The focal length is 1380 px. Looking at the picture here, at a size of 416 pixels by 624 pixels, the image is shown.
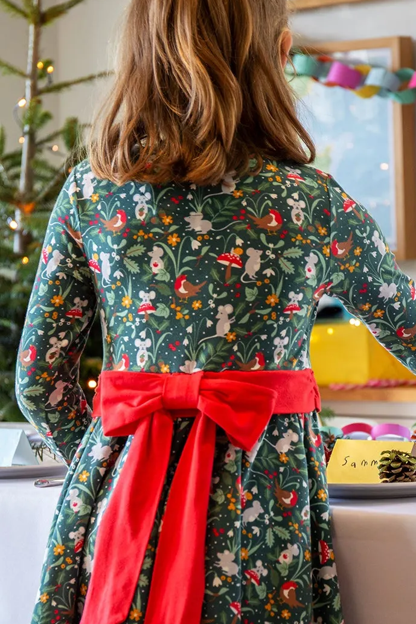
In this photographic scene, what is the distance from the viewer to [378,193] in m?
3.77

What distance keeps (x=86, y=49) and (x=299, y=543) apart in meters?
3.47

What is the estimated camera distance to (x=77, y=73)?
4.57 m

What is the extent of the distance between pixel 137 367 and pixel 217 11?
0.33m

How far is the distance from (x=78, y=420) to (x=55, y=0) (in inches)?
133

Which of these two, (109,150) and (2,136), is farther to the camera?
(2,136)

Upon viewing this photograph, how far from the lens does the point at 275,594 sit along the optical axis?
1242mm

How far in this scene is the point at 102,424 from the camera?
4.27 feet

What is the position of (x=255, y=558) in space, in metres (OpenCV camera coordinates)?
(0.04, 0.22, 1.24)

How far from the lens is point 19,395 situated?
142 cm

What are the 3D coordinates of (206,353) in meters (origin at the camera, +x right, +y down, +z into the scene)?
(0.00, 0.04, 1.26)

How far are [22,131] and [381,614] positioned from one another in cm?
290

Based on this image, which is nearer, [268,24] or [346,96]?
[268,24]

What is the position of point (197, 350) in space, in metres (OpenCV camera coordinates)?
(-0.01, 0.04, 1.26)

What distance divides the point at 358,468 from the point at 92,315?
319mm

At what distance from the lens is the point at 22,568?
60.8 inches

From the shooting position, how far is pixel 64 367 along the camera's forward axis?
1.40m

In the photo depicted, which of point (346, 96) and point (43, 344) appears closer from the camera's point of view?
point (43, 344)

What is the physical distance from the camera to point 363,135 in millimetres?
3811

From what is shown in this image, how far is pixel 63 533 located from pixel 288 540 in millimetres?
213

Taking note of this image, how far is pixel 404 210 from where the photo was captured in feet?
12.1
